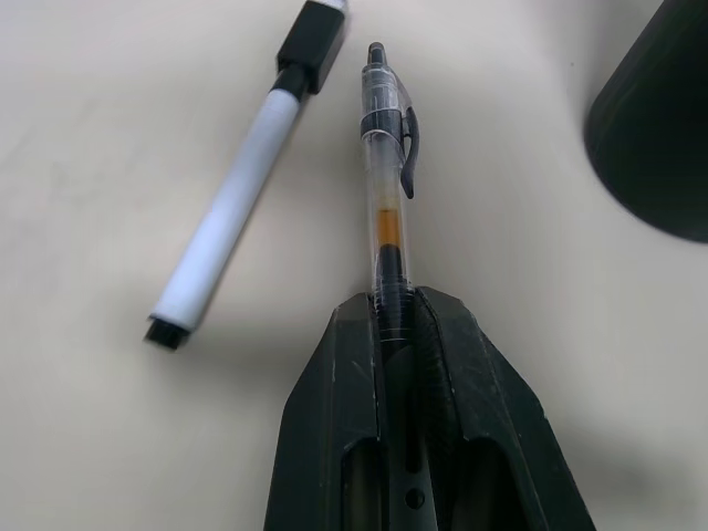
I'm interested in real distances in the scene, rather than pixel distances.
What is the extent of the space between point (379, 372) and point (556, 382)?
0.054 meters

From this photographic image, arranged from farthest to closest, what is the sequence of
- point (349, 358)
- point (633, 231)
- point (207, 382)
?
point (633, 231)
point (207, 382)
point (349, 358)

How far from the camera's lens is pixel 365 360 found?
7.0cm

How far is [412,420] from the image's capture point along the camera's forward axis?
80mm

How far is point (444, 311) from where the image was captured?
0.264 ft

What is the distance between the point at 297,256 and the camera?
107 mm

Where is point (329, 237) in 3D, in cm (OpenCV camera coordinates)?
(-0.7, -0.8, 10.9)

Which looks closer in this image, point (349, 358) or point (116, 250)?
point (349, 358)

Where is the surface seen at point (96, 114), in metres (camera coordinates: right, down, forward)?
(-0.074, -0.044, 0.121)

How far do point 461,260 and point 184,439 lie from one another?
0.076 meters

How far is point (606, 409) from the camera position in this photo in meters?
0.099

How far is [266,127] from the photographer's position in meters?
0.116

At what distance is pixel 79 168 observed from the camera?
0.114 meters

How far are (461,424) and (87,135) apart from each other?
121 mm

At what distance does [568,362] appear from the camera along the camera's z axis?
0.335 feet

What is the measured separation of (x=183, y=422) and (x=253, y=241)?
0.044 meters

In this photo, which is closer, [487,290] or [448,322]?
[448,322]

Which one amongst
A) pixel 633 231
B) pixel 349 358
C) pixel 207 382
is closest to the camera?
pixel 349 358

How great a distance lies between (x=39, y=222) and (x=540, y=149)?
138 mm

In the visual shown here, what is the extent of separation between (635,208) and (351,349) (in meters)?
0.099

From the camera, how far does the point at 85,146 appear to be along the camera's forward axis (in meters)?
0.117

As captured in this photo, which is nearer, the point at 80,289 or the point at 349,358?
the point at 349,358

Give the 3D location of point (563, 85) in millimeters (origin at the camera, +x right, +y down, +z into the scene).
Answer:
(66, -58, 137)
